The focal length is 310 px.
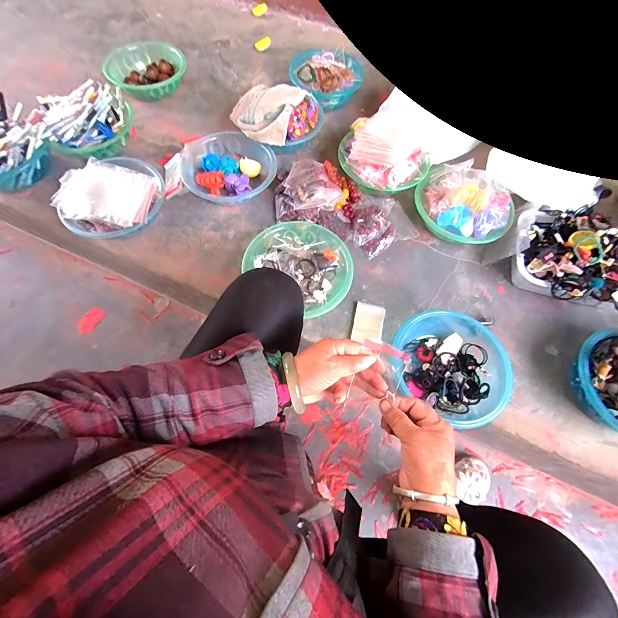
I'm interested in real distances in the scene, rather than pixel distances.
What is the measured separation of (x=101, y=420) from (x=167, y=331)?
0.677 meters

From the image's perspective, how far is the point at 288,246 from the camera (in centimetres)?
69.0

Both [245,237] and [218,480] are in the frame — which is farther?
[245,237]

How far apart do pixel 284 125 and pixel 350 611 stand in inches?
34.83

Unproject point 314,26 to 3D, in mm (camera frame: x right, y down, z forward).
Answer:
(23, -1110, 1199)

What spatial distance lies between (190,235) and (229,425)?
0.577m

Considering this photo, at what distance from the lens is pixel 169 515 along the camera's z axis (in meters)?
0.183

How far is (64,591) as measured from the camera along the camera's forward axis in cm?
12.8

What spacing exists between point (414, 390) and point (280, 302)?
0.360 metres

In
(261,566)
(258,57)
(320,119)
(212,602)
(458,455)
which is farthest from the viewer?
(258,57)

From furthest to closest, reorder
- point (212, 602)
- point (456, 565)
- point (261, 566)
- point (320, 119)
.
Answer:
1. point (320, 119)
2. point (456, 565)
3. point (261, 566)
4. point (212, 602)

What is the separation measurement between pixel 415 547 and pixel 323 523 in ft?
0.293

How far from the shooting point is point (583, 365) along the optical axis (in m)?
0.604

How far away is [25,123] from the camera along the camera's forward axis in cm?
74.9

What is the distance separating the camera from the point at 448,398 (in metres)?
0.603

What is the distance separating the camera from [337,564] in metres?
0.261

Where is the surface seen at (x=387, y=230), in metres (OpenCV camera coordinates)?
(0.196, -0.195, 0.763)

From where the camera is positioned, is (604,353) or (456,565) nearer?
(456,565)

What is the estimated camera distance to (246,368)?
1.142ft

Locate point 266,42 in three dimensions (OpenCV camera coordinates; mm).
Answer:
(-149, -942, 1082)

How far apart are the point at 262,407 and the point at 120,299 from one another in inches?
29.04

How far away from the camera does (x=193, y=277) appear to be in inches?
29.35

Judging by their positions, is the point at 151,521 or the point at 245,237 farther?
the point at 245,237
